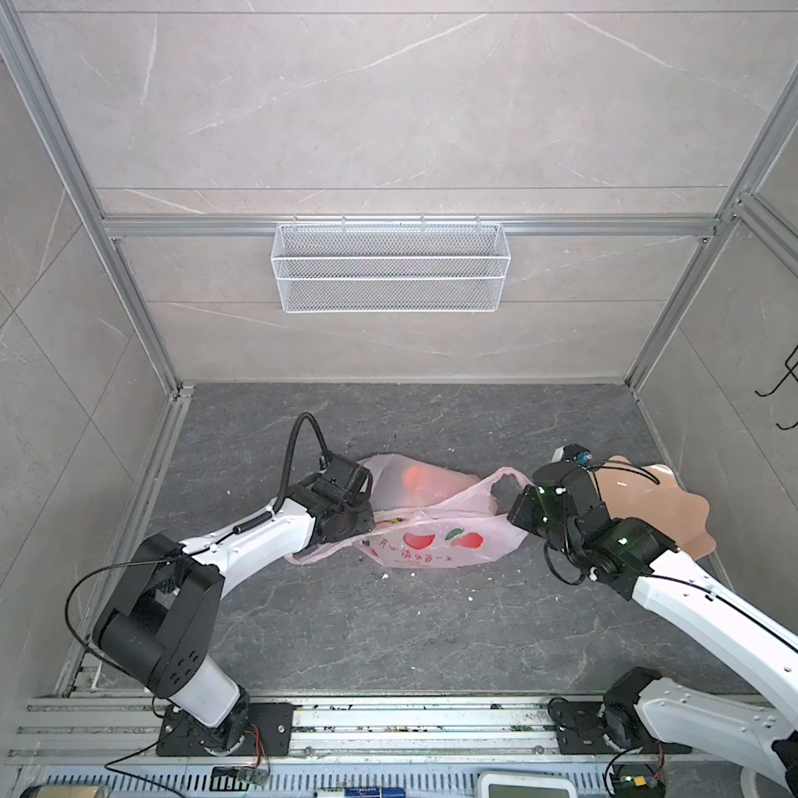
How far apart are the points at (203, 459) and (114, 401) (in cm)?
21.4
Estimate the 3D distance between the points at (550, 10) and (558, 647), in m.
1.00
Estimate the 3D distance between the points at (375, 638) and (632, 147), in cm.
96.6
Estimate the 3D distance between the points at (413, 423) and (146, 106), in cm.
78.0
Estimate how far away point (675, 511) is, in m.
0.96
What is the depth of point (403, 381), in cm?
124.9
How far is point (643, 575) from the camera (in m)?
0.52
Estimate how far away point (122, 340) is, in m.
1.07
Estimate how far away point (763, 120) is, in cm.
81.5
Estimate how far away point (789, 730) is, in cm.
47.7
